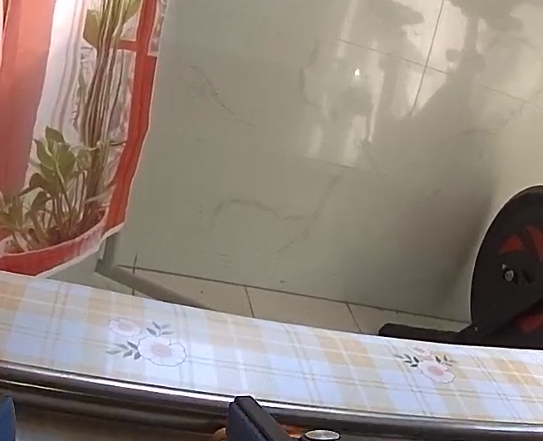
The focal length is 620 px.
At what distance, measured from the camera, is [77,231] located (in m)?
1.112

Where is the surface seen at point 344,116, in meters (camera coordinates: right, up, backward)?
(0.185, 0.254, -1.517)

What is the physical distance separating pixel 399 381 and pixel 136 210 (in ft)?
3.402

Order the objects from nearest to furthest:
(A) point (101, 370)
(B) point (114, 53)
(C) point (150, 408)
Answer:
(C) point (150, 408) → (A) point (101, 370) → (B) point (114, 53)

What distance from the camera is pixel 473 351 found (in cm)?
64.2

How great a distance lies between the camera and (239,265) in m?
1.603

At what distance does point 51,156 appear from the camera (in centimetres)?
97.6

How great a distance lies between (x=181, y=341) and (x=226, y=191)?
1034mm

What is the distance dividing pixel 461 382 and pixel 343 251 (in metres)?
1.101

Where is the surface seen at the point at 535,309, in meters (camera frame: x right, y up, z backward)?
(0.621, -0.190, -1.344)

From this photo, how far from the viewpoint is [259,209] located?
1.555 metres

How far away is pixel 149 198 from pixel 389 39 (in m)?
0.705

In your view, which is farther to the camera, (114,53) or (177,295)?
(177,295)

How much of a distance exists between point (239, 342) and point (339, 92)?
3.501 ft

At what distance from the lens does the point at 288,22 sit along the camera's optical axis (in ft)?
4.571

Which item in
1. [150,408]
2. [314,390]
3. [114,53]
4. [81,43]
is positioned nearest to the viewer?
[150,408]

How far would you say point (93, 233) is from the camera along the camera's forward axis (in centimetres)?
117.2

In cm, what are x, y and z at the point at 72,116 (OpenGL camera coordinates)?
(-33.0, 18.0, -100.5)

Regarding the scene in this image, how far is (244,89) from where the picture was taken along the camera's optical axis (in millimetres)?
1428

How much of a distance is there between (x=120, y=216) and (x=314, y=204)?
0.509 metres

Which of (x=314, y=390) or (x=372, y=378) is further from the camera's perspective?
(x=372, y=378)

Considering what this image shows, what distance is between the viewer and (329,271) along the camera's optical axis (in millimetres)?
1677

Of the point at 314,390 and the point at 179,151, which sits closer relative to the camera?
the point at 314,390
